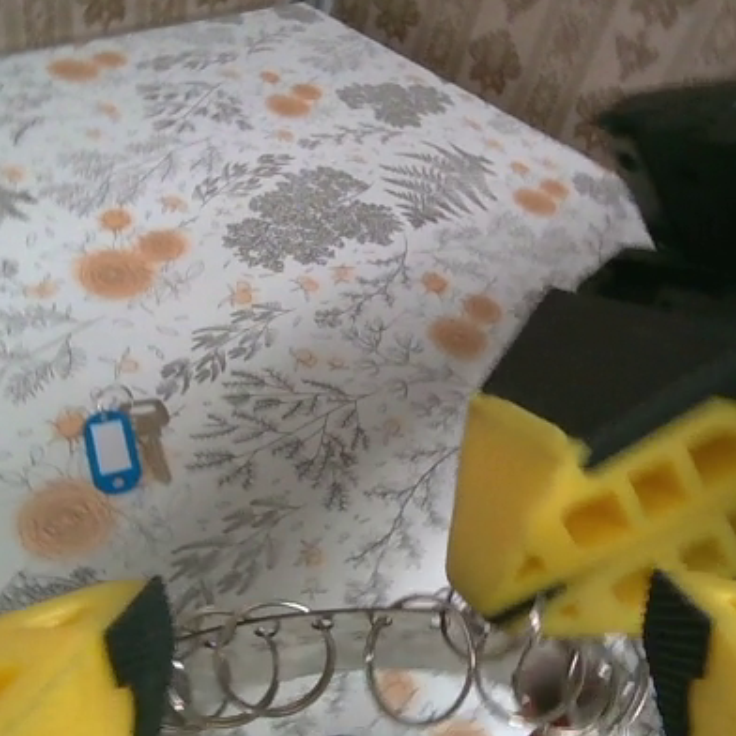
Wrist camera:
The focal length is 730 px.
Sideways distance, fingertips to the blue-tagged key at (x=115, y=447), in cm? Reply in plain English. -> The lateral move that lines the hand up with the blue-tagged key at (x=115, y=447) is 13.8 cm to the left.
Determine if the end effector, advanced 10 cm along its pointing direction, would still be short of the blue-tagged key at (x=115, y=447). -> Yep.
